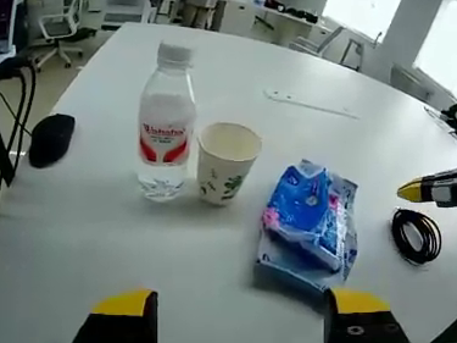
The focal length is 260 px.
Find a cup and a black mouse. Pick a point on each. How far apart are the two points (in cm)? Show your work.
Cup: pixel (229, 147), depth ≈ 30.2 cm
Black mouse: pixel (51, 137), depth ≈ 27.7 cm
Gap in the image plane ≈ 24.4 cm
Depth gap = 30.2 - 27.7 = 2.5 cm
Total distance = √(gap in the image plane² + depth gap²) = √(24.4² + 2.5²) = 24.5 cm
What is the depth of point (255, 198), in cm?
34.1
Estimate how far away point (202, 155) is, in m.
0.26
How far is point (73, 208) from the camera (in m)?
0.25
